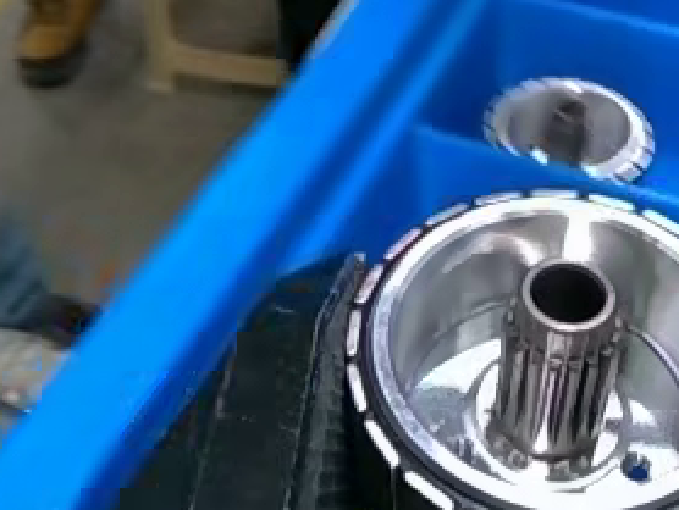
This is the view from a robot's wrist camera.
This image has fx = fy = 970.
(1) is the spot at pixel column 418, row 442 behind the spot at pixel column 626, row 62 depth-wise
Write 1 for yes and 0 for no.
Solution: 0
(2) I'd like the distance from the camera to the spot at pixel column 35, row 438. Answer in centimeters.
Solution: 12.0 centimeters or so.
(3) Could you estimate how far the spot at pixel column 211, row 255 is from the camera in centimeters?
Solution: It's about 13.6 centimeters away.
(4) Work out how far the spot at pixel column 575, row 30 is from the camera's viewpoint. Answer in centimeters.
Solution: I'd say 19.6 centimeters.
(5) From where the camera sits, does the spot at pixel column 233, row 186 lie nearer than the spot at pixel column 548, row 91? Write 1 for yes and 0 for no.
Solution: 1
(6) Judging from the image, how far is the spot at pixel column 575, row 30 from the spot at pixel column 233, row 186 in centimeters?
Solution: About 9.1 centimeters apart.
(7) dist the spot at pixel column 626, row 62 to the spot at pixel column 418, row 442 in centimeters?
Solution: About 14.3 centimeters apart.
